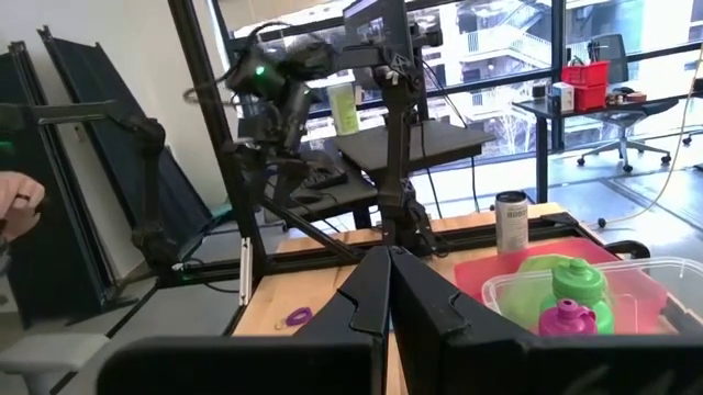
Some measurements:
Q1. If the purple bottle at <567, 318> were pushed sideways toward the image's nearest edge, would it go right or left?
[1] left
[2] right
A1. [2]

Q2. From the camera's own point of view, is the green bottle at <577, 278> toward its right or left?
[1] right
[2] left
A2. [1]

Q3. Sorting detections by x ascending, would the green bottle at <577, 278> come before or after an object sitting exactly at the image centre?
[1] before
[2] after
A3. [2]

